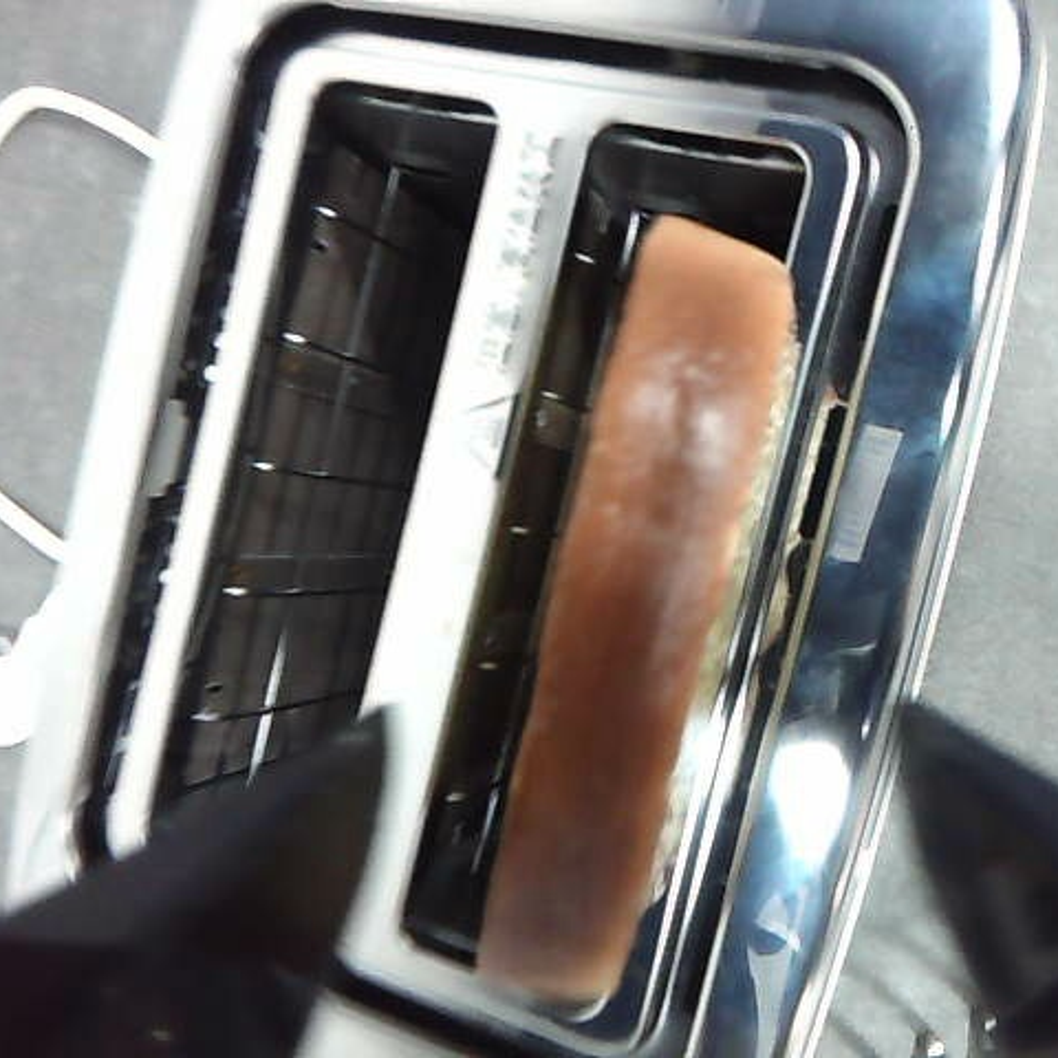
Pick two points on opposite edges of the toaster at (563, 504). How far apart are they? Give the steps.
Real size ~ 15.9 cm
Edges: (95, 399), (942, 589)
Size in pixels = sqrt((942 - 95)**2 + (589 - 399)**2) = 868 px
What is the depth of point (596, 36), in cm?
16.6
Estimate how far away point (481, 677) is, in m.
0.181
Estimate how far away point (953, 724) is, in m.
0.104
